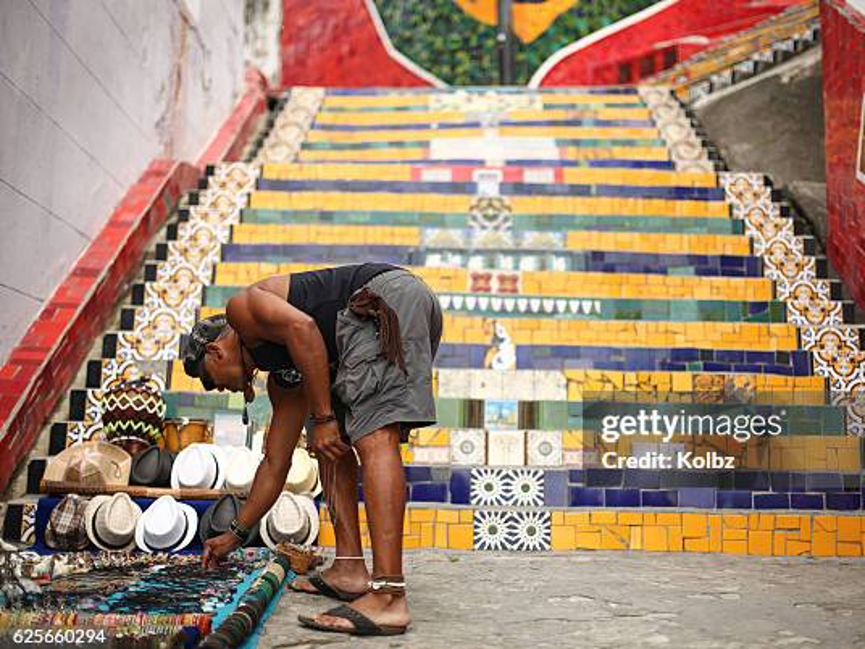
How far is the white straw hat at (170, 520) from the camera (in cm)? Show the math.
Edges: (136, 524), (198, 524)
Real size ≈ 21.4 cm
Apparent size = 198 - 136 = 62 px
Focal length ≈ 1060 px
Distance from the camera = focal length × real size / apparent size = 1060 × 21.4 / 62 = 365.9 cm
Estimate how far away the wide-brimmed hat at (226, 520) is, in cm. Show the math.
Edges: (199, 525), (258, 525)
Real size ≈ 20.6 cm
Apparent size = 258 - 199 = 59 px
Distance from the camera = focal length × real size / apparent size = 1060 × 20.6 / 59 = 370.1 cm
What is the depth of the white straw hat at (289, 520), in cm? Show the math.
Edges: (259, 525), (319, 525)
Real size ≈ 21.1 cm
Apparent size = 319 - 259 = 60 px
Distance from the camera = focal length × real size / apparent size = 1060 × 21.1 / 60 = 372.8 cm
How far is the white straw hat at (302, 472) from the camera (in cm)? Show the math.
Edges: (304, 448), (293, 493)
Real size ≈ 17.4 cm
Apparent size = √((304 - 293)² + (493 - 448)²) = 46 px
Distance from the camera = focal length × real size / apparent size = 1060 × 17.4 / 46 = 401.0 cm
